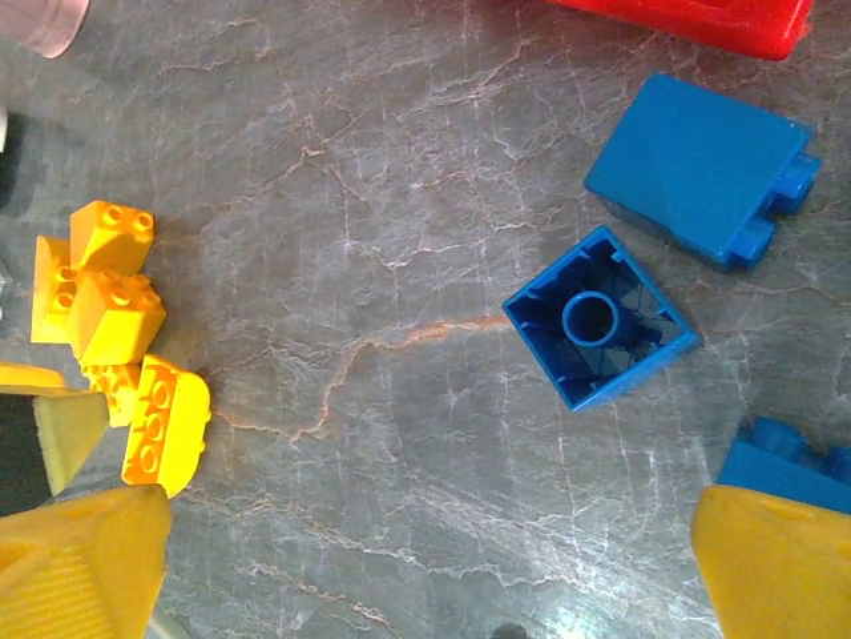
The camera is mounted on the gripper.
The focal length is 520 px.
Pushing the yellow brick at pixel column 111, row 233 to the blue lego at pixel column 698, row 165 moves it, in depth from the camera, closer
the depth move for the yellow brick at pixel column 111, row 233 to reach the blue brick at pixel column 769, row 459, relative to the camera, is closer
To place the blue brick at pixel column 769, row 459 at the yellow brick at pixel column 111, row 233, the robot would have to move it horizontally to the left in the image.
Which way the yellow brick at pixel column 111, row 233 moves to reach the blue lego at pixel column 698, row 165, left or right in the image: right.
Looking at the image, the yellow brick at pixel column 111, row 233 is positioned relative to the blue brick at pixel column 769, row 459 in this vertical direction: up.
